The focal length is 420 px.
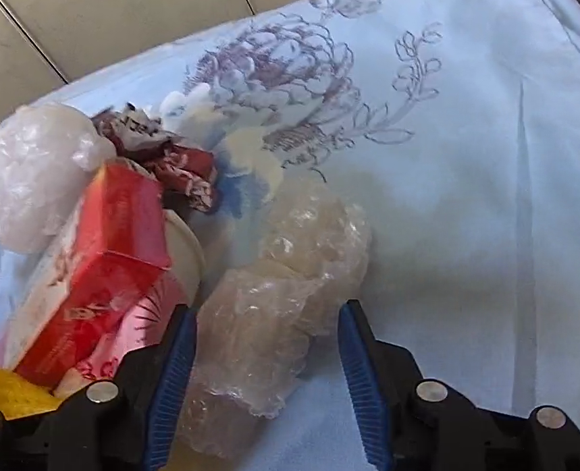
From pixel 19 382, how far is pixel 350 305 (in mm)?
121

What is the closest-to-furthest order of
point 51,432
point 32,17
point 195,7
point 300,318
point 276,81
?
point 51,432 < point 300,318 < point 276,81 < point 32,17 < point 195,7

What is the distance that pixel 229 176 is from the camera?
20.6 cm

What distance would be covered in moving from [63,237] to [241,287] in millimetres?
66

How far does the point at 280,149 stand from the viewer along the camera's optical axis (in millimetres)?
204

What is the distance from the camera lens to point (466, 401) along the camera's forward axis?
3.02 inches

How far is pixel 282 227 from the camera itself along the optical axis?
14.1cm

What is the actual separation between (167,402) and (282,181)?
0.126 metres

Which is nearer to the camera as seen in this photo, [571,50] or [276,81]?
[571,50]

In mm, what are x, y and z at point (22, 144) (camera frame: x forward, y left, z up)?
(131, 101, 33)

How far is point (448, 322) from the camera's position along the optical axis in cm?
13.5

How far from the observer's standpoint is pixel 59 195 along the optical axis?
13.3 cm

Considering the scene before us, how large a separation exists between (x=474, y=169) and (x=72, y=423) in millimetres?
164

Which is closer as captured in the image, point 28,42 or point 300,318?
point 300,318

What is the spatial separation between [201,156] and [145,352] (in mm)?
115

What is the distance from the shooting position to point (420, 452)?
69mm

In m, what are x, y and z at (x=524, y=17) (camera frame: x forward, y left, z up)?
(0.178, -0.131, 0.116)

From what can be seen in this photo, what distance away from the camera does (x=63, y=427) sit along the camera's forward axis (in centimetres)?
6.5

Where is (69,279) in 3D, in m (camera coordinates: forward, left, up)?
(0.115, 0.067, -0.014)

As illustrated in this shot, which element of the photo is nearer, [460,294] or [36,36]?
[460,294]

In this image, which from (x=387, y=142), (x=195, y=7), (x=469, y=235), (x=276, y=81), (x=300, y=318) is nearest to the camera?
(x=300, y=318)

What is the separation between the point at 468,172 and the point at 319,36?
0.127 meters

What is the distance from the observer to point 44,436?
0.222ft
